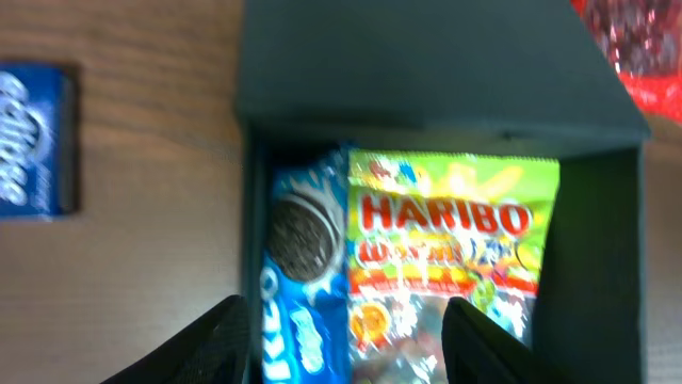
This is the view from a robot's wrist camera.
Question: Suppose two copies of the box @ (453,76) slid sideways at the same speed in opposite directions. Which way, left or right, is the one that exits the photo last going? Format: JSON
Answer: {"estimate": "left"}

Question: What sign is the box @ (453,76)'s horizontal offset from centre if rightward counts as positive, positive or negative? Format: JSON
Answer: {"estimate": "positive"}

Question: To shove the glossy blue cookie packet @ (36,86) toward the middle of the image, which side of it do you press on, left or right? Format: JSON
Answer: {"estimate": "left"}

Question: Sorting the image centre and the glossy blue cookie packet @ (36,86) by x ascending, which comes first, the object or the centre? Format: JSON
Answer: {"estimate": "the object"}

